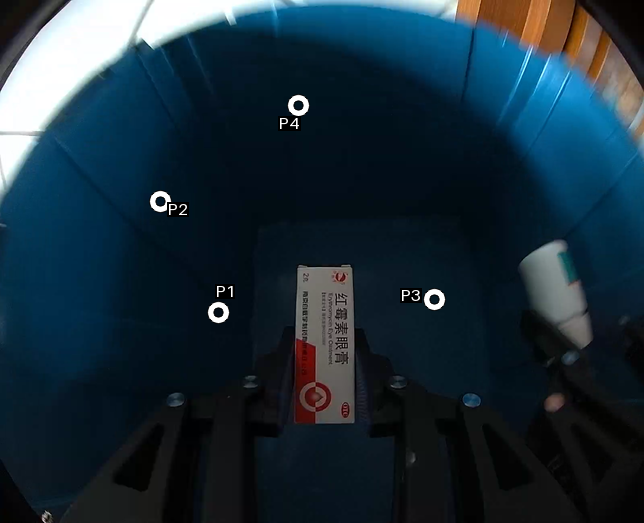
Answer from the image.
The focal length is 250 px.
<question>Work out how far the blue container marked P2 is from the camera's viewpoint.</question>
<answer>15.8 centimetres.</answer>
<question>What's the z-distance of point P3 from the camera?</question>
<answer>29.6 centimetres.</answer>
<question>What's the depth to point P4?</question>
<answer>18.5 centimetres.</answer>
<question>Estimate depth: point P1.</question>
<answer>23.5 centimetres.</answer>
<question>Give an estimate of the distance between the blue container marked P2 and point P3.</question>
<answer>31.8 centimetres.</answer>
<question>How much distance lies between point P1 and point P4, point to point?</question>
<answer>21.3 centimetres.</answer>
